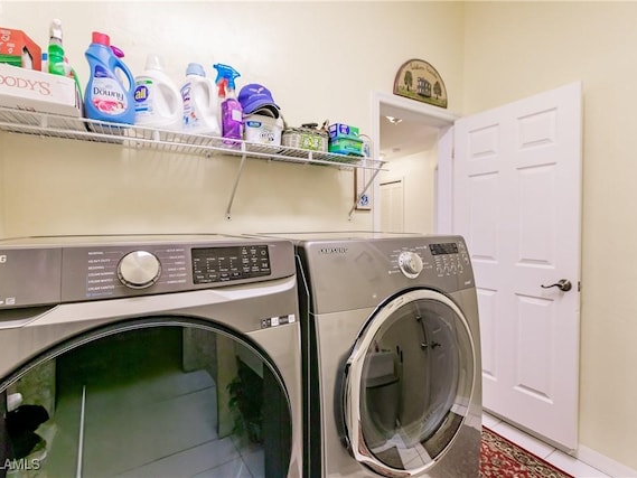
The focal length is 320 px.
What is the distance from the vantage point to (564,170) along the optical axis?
1674 millimetres

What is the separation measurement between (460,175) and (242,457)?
81.6 inches

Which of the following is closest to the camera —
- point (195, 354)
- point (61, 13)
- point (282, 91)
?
point (195, 354)

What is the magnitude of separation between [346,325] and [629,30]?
6.54 feet

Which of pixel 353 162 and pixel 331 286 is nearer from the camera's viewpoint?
pixel 331 286

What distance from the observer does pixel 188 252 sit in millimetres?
675

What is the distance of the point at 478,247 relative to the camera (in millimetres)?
2086

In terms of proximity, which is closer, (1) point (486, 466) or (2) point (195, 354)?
(2) point (195, 354)

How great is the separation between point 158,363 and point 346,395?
46cm

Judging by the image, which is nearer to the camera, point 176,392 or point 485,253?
point 176,392

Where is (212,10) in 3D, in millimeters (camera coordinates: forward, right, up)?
(1356, -448, 962)

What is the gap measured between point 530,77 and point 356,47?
3.51 ft

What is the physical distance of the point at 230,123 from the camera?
1.18 m

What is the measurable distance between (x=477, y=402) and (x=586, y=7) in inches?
80.9

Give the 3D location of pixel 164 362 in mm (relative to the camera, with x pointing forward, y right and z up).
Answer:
(675, -323, -258)

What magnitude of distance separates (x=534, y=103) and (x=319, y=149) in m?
1.34

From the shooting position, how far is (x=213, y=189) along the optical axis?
4.46ft

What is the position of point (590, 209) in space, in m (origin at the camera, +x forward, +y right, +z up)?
(1.67, 1.42, 0.15)

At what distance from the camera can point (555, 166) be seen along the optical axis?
5.61ft

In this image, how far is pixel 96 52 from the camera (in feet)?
3.03

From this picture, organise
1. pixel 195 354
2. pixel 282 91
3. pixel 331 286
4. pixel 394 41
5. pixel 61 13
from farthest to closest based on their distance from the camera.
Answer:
pixel 394 41
pixel 282 91
pixel 61 13
pixel 331 286
pixel 195 354

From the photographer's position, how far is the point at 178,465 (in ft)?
2.27

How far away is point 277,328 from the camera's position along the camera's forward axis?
747 millimetres
